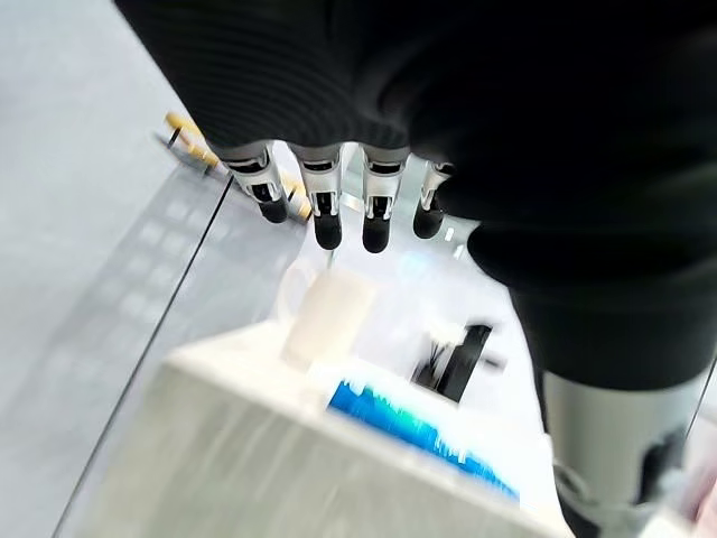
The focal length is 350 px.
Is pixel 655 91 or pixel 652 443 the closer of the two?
pixel 655 91

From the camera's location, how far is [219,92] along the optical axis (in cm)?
7.2

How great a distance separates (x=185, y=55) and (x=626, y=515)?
14.2cm

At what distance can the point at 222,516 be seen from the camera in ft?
0.768

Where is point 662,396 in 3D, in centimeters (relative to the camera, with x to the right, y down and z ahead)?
(6.0, 2.1, 6.9)

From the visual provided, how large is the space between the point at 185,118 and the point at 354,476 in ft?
2.328

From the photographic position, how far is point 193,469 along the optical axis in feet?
0.772

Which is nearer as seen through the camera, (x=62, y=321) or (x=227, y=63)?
(x=227, y=63)

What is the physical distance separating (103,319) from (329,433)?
22.80 inches

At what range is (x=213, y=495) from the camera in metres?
0.235

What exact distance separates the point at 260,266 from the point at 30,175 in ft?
1.426

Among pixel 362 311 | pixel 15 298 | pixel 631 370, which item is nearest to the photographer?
pixel 631 370

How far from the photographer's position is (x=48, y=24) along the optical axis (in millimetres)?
646

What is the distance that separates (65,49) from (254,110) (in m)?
0.889

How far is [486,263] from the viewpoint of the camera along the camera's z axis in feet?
0.233

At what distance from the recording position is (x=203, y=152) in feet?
2.106

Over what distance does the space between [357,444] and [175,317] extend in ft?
1.716

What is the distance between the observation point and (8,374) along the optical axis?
59.1 centimetres

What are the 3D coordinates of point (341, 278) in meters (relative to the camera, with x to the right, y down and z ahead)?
(-0.026, -0.013, 0.402)

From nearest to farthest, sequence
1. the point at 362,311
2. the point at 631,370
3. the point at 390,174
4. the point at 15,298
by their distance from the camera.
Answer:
the point at 631,370
the point at 390,174
the point at 362,311
the point at 15,298

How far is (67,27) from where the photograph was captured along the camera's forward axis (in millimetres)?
651

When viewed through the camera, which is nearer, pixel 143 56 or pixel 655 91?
pixel 655 91

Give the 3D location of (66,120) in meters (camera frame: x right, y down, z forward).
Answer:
(-0.549, -0.316, 0.639)
